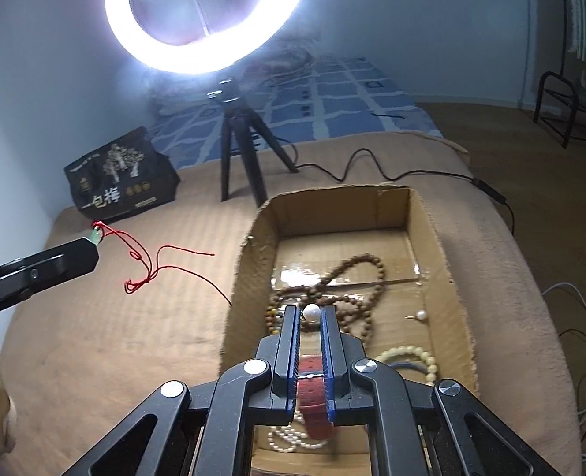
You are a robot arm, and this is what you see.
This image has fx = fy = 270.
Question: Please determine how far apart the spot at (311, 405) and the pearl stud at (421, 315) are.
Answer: approx. 13.6 cm

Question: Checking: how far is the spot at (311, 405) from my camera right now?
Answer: approx. 14.7 cm

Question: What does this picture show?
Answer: A black gripper reaches over an open box of beaded jewelry on a tan surface, with a lit lamp on a stand and a dark pouch with a red cord nearby.

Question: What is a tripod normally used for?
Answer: It holds a light, camera or similar device steady.

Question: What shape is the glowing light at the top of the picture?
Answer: A ring

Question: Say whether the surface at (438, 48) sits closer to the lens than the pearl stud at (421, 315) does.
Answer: no

